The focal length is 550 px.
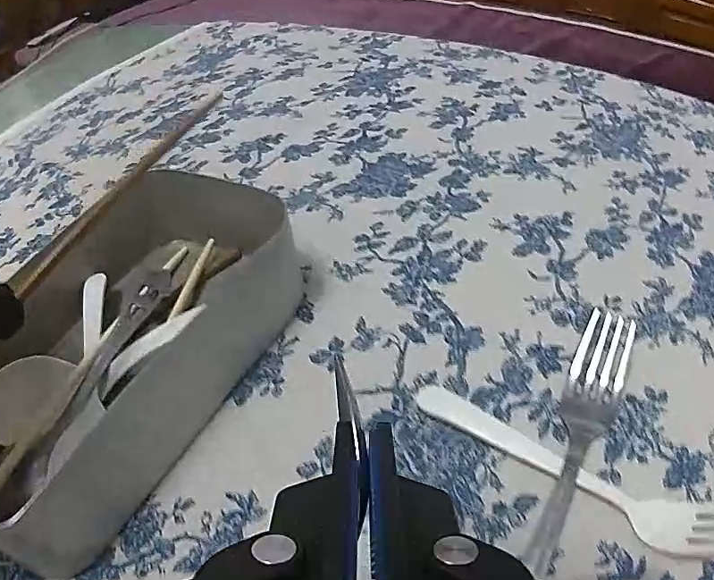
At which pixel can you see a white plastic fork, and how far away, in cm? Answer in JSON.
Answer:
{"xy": [590, 490], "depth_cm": 19.6}

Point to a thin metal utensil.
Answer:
(346,409)

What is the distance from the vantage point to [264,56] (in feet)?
1.923

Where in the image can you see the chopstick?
(134, 177)

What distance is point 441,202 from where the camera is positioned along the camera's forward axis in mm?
346

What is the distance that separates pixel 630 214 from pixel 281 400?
245 millimetres

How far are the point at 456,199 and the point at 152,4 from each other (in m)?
1.532

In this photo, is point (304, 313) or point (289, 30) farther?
point (289, 30)

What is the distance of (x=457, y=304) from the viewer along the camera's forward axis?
0.921 ft

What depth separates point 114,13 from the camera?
1439mm

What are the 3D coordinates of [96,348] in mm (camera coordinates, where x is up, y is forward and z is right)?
(-28, 250, -129)

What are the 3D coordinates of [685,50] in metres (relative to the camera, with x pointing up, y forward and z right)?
(0.456, 0.831, 0.616)

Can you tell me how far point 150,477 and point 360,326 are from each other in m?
0.125

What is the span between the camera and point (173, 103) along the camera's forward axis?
520mm

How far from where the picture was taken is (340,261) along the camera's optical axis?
31.2 centimetres

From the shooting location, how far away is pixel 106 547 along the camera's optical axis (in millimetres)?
197

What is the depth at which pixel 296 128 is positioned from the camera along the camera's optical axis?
43.9 centimetres

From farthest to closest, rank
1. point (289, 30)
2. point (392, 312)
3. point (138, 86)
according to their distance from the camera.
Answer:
1. point (289, 30)
2. point (138, 86)
3. point (392, 312)

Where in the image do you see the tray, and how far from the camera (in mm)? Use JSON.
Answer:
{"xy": [188, 409], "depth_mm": 225}

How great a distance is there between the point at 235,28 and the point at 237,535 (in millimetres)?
677
